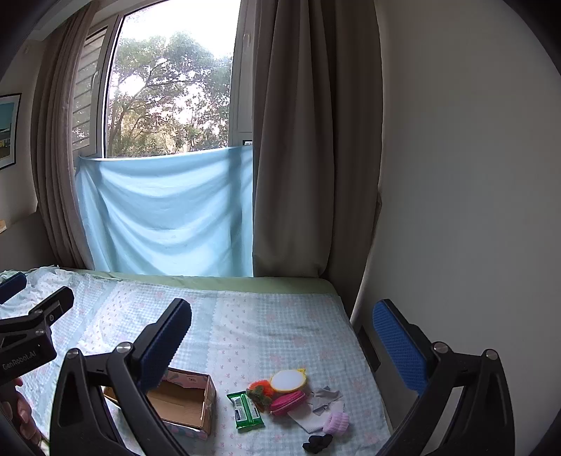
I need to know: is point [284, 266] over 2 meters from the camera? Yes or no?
No
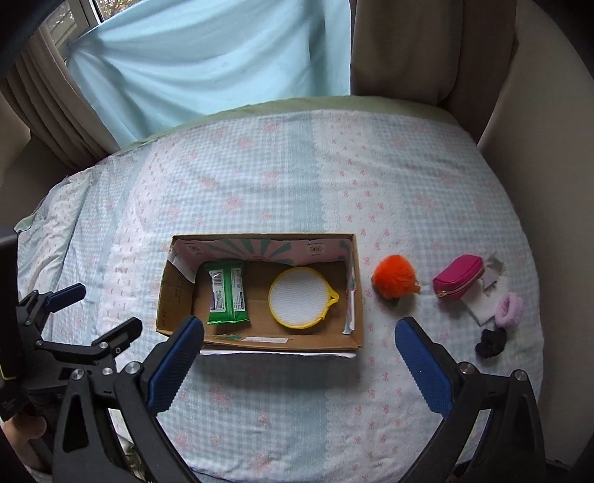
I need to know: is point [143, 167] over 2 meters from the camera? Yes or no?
No
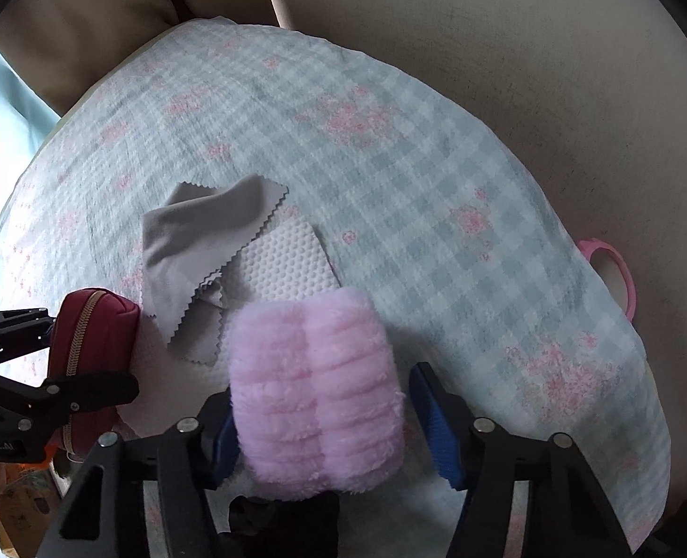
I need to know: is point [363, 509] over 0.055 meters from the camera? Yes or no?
Yes
